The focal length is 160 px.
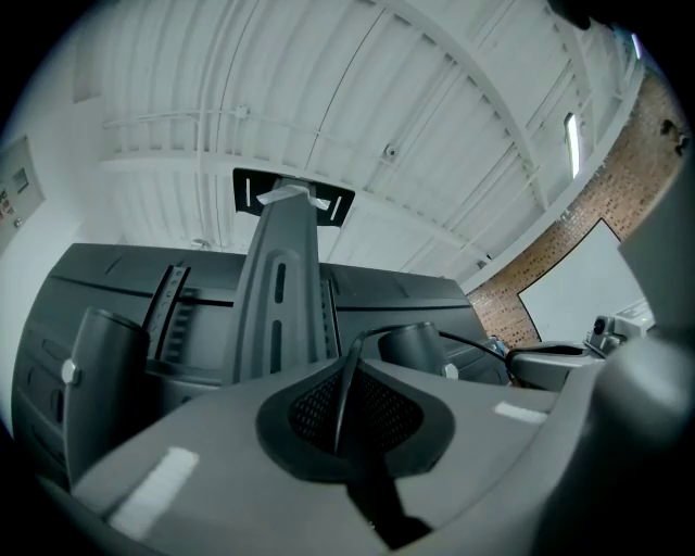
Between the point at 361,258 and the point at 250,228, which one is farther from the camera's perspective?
the point at 361,258

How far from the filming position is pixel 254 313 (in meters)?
0.12

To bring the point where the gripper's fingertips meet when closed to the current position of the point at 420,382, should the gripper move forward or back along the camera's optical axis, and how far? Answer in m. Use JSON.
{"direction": "back", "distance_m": 0.045}

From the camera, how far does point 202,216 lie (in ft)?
4.01

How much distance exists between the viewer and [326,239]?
1.83 meters

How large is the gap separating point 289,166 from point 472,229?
2546 millimetres

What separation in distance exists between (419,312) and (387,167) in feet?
4.70

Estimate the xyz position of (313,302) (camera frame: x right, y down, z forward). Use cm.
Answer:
(-2.8, 1.9, 14.0)

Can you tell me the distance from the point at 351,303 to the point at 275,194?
0.672 feet

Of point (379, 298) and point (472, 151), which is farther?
point (472, 151)

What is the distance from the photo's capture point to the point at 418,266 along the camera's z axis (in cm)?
261.1

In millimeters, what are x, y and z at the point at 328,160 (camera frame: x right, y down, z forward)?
(-135, -964, 1139)

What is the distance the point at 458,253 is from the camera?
2.29 metres

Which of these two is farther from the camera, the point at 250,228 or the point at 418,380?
the point at 250,228

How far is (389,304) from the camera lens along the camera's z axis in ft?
0.98

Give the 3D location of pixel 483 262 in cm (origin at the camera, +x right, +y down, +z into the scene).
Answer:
(280.9, -37.3, 275.7)

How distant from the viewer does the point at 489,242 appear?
2379mm

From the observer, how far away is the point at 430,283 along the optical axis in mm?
419

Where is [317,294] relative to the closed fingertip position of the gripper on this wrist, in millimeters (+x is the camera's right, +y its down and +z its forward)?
(-33, -41, 36)

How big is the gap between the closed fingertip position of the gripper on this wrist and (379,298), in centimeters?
20.3

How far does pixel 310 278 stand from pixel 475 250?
10.115 ft

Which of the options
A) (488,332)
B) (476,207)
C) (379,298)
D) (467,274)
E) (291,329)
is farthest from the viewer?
(467,274)

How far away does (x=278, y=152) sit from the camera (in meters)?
1.01

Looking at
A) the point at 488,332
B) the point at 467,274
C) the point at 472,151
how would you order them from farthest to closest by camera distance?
the point at 467,274 > the point at 488,332 > the point at 472,151

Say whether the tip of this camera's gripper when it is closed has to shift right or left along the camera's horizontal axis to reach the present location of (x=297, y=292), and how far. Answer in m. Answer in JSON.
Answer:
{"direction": "left", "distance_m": 0.050}

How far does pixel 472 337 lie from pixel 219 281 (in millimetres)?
533

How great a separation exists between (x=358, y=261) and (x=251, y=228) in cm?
138.4
